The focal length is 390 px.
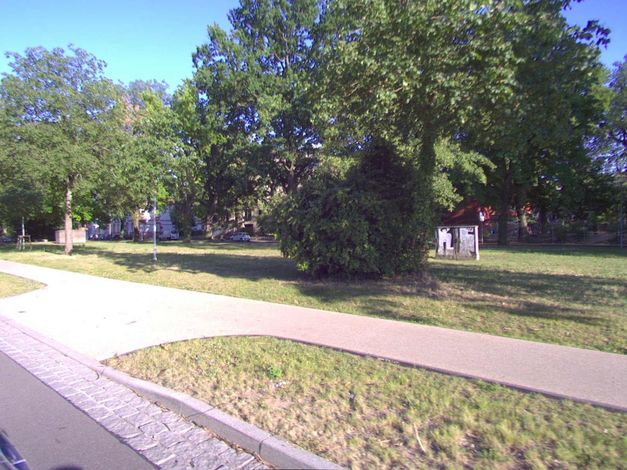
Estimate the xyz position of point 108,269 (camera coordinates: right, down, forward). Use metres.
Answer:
(-7.70, 1.25, 14.36)

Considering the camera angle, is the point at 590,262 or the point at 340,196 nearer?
the point at 340,196

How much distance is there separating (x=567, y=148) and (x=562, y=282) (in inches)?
818

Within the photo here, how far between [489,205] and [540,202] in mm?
23045

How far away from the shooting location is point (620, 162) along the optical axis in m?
54.6

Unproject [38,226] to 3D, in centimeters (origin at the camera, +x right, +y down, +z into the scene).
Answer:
(-4220, -117, 5826)

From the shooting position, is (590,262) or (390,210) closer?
(390,210)

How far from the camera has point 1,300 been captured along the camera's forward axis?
9152 mm

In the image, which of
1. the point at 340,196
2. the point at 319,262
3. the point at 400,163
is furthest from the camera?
the point at 400,163

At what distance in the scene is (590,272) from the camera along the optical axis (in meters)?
11.0

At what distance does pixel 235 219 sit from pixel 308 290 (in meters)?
66.9

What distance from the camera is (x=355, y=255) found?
29.3ft

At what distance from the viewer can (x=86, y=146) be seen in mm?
19400

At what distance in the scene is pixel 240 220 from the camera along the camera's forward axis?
73001 millimetres

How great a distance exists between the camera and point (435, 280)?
26.7 ft

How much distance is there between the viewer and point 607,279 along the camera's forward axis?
975cm

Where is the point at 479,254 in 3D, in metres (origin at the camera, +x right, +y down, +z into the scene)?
(6.27, 0.71, 15.10)

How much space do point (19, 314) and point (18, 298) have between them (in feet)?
7.65

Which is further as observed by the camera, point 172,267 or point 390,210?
point 172,267

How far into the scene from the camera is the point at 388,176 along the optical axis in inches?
407

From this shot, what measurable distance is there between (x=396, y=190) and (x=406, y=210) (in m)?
0.70

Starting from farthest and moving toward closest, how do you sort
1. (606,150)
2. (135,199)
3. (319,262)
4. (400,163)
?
(606,150) > (135,199) > (400,163) > (319,262)

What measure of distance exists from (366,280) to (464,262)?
6.21 m
